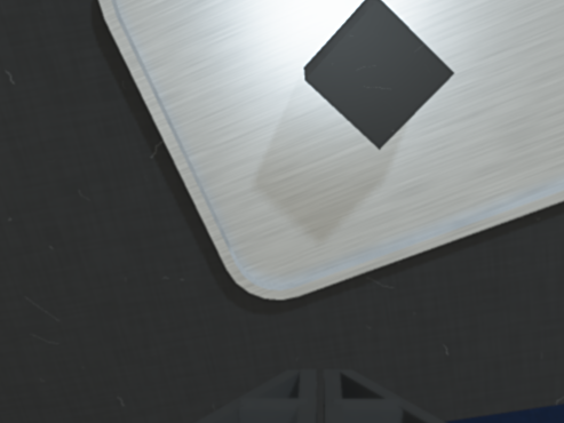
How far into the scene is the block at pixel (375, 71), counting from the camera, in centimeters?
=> 30.6 centimeters
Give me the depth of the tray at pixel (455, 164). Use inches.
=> 14.7 inches
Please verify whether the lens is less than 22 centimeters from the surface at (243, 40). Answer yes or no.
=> no
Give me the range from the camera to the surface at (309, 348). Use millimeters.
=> 421 millimeters
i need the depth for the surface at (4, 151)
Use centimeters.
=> 37.9 centimeters
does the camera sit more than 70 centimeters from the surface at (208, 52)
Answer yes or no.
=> no
